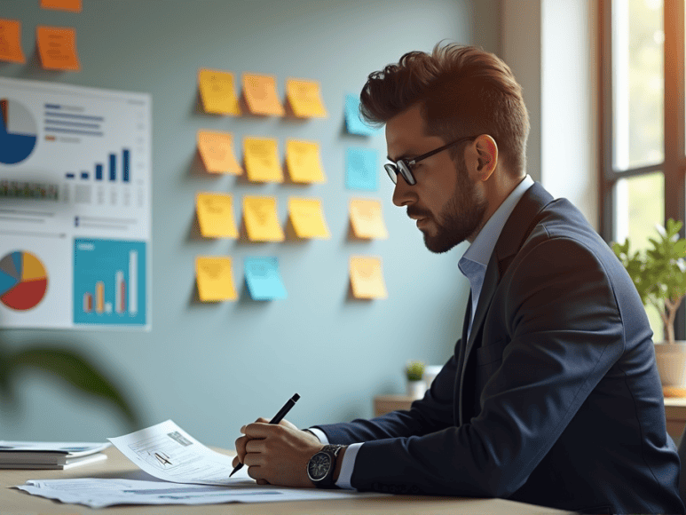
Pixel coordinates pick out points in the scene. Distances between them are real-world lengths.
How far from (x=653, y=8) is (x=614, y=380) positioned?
2.14 m

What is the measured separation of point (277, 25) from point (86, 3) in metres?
0.61

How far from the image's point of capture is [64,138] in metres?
2.37

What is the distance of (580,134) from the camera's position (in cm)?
300

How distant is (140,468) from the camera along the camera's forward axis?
118 cm

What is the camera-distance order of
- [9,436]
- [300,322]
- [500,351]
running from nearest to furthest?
[500,351] → [9,436] → [300,322]

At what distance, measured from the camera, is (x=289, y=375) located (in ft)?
8.68

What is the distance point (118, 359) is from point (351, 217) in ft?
2.92

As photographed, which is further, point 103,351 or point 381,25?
point 381,25

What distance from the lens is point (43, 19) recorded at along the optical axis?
2.37 metres

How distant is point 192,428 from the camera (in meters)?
2.50

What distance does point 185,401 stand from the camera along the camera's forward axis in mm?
2495

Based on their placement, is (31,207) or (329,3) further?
(329,3)

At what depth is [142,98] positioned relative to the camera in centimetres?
248

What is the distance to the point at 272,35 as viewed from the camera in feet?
8.85

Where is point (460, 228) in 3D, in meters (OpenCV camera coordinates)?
(0.20, -0.05, 1.45)

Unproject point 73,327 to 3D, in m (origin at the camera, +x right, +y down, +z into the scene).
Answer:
(-0.77, 0.20, 2.34)

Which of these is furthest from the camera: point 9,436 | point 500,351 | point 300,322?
point 300,322

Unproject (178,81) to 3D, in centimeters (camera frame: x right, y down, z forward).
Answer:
(-50, -54, 254)

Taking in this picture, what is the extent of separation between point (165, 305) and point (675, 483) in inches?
64.8

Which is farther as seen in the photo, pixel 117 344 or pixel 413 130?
pixel 117 344

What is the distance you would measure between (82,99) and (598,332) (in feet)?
5.92

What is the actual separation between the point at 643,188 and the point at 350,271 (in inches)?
41.4
